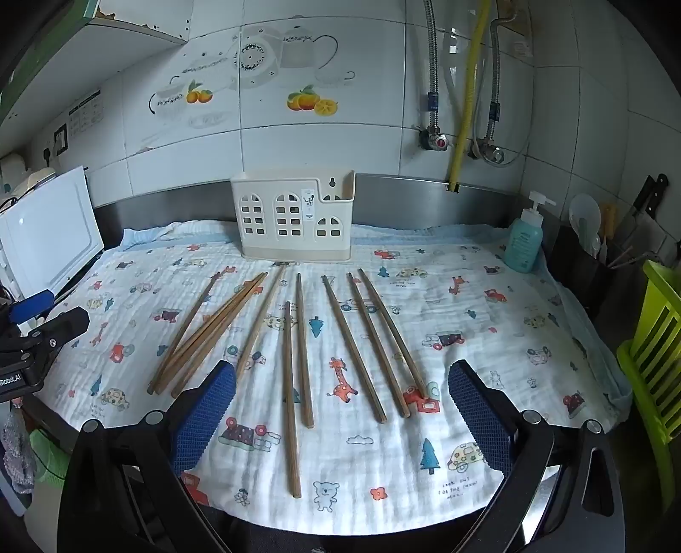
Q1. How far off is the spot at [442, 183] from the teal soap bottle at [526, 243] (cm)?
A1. 21.5 cm

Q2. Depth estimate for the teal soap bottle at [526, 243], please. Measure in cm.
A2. 39.7 cm

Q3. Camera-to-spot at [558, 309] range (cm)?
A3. 33.5 cm

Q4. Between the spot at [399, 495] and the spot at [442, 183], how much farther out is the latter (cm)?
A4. 33.8 cm

